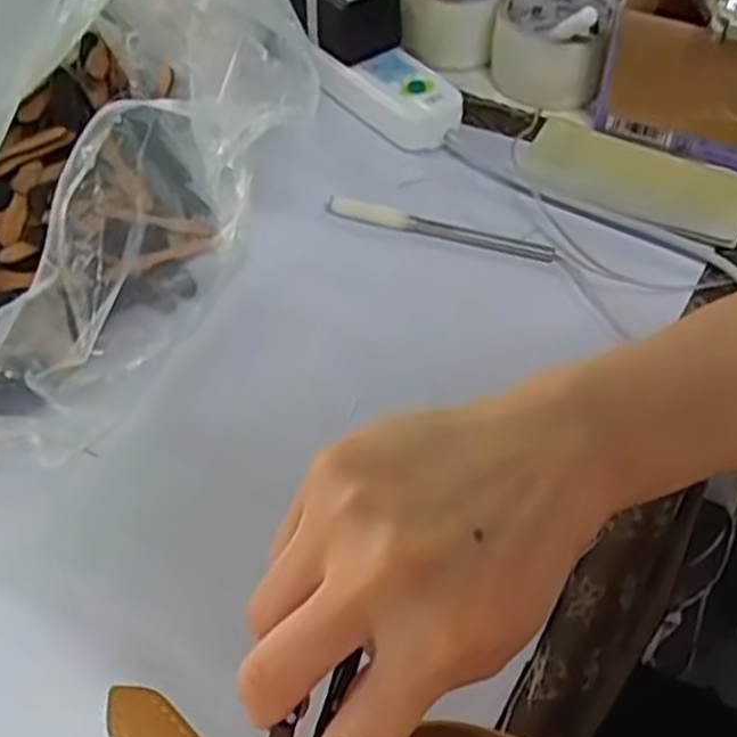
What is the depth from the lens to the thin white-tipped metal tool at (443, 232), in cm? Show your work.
Edges: (326, 205), (559, 254)
Actual size across the view ≈ 15.5 cm
Apparent size = √((559 − 326)² + (254 − 205)²) = 238 px
Focal length ≈ 860 px
Distance = focal length × actual size ÷ apparent size = 860 × 15.5 ÷ 238 = 56.0 cm
